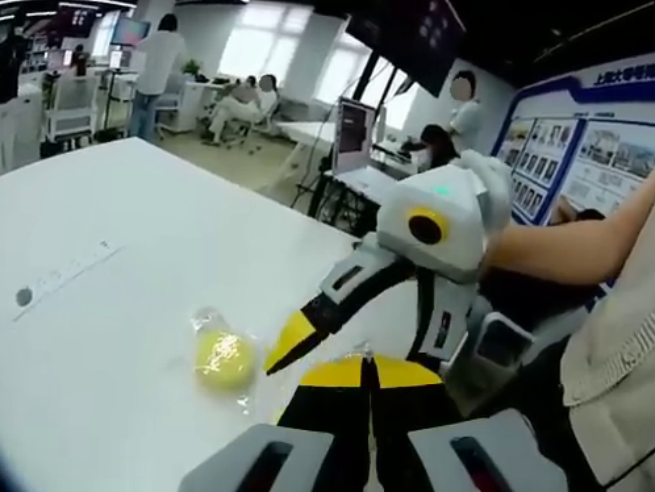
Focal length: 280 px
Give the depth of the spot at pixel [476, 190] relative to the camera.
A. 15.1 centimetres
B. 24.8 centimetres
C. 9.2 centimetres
A.

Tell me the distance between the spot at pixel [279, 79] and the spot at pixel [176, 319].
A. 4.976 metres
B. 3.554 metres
A.

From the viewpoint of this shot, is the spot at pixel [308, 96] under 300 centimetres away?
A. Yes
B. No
B.

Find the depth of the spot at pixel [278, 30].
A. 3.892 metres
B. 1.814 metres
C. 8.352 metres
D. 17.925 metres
A.

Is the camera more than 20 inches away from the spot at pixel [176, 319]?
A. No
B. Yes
A.

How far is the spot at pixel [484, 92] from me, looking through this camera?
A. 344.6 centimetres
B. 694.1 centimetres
A.

